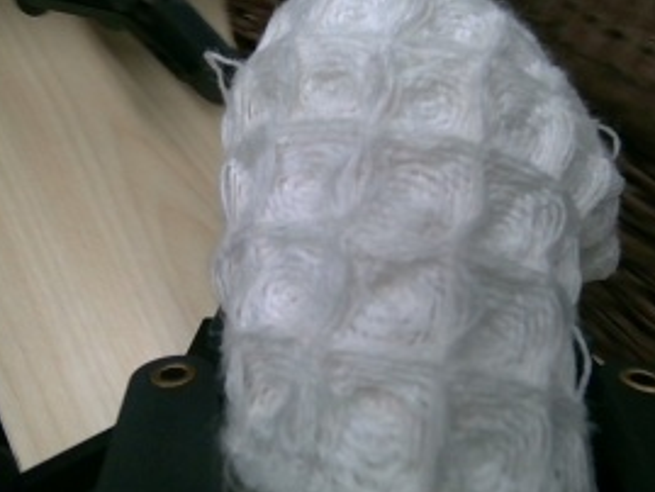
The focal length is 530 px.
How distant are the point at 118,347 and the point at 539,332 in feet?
0.404

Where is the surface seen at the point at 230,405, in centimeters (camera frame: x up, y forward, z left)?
(-2.0, 6.7, 1.2)

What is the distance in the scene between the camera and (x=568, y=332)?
0.067 m

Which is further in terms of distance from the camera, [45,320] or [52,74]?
[52,74]

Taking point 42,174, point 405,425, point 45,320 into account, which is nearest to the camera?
point 405,425

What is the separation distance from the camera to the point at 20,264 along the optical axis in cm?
16.5

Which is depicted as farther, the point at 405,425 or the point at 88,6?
the point at 88,6

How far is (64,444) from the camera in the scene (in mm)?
139

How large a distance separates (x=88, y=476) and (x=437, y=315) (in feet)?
0.164

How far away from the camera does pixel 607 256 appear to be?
0.083 meters

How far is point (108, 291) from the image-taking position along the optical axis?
159mm

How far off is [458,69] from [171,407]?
5.8 centimetres

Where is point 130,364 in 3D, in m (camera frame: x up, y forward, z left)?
(-0.033, 0.149, 0.056)

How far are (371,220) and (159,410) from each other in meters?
0.036

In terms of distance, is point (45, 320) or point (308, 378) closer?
point (308, 378)

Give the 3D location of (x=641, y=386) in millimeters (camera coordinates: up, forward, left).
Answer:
(-20, 74, -44)

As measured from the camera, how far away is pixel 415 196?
0.067 m

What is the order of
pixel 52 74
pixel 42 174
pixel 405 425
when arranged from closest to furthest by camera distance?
pixel 405 425
pixel 42 174
pixel 52 74

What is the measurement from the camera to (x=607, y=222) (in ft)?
0.259

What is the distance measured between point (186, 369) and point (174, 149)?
124 mm

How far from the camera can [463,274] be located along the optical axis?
0.064 m

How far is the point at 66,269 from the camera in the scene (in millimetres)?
163

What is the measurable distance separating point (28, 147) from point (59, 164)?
1.6cm
